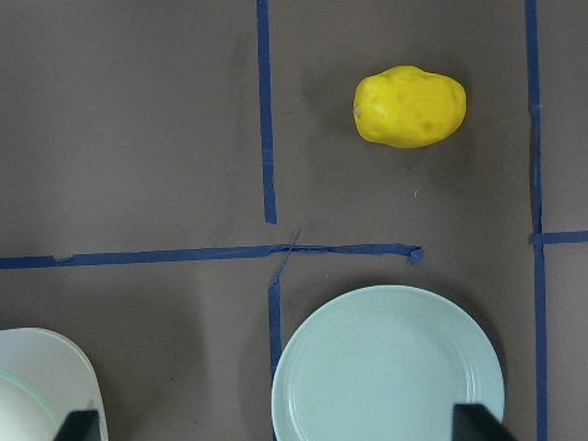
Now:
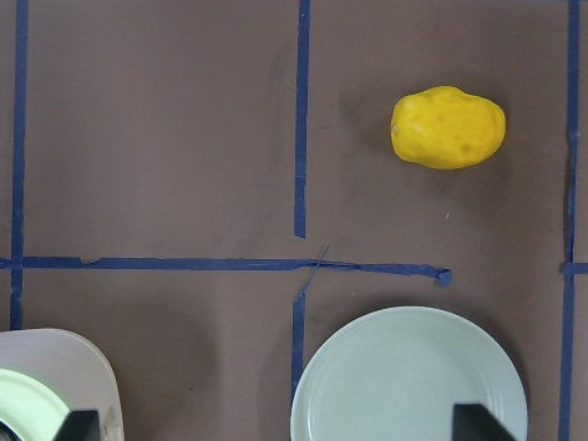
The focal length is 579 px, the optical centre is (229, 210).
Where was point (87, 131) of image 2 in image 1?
[53, 129]
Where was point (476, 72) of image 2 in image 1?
[436, 50]
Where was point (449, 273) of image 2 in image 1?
[420, 250]
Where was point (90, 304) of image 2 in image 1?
[66, 302]
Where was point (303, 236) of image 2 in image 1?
[274, 222]
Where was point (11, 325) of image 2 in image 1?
out of view
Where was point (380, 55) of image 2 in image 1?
[340, 38]
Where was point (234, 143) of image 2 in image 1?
[200, 134]
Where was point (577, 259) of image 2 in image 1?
[545, 230]
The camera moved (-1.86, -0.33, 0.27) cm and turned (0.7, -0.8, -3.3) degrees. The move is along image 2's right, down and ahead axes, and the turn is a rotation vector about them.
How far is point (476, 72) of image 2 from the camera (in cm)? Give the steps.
Match in image 1: (436, 50)
Lens distortion: small
Without the rotation = (436, 50) rotated by (-0.7, 0.8, 3.3) degrees = (453, 69)
Shift in x = 453 - 476 = -23 px
Pixels from centre = 453 - 229 = 224 px
Depth = (focal length * move right - pixels from centre * move ahead) / shift = (579 * (-1.86) - 224 * 0.27) / (-23) = (-1076.94 - 60.48) / (-23) = -1137.42 / (-23) = 49.5 cm
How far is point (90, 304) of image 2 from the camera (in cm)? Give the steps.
Match in image 1: (66, 302)
Lens distortion: small
Without the rotation = (66, 302) rotated by (-0.7, 0.8, 3.3) degrees = (69, 300)
Shift in x = 69 - 90 = -21 px
Pixels from centre = 69 - 229 = -160 px
Depth = (focal length * move right - pixels from centre * move ahead) / shift = (579 * (-1.86) - (-160) * 0.27) / (-21) = (-1076.94 - (-43.2)) / (-21) = -1033.74 / (-21) = 49.2 cm
